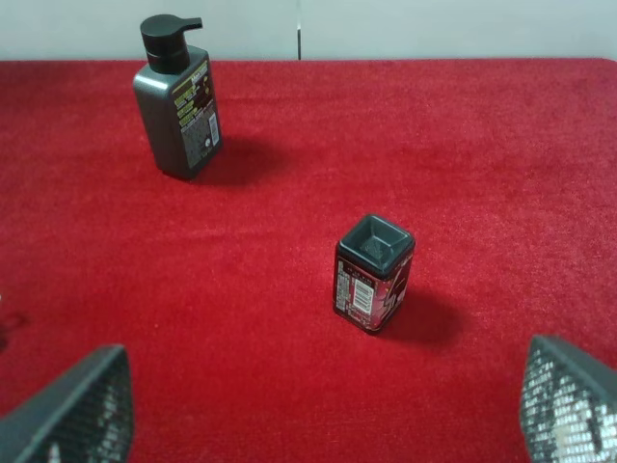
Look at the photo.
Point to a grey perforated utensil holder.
Can't see any grey perforated utensil holder.
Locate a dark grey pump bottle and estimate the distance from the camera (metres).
[178, 101], 0.477 m
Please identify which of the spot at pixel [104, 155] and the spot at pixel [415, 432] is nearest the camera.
spot at pixel [415, 432]
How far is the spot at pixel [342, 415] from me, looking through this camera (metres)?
0.394
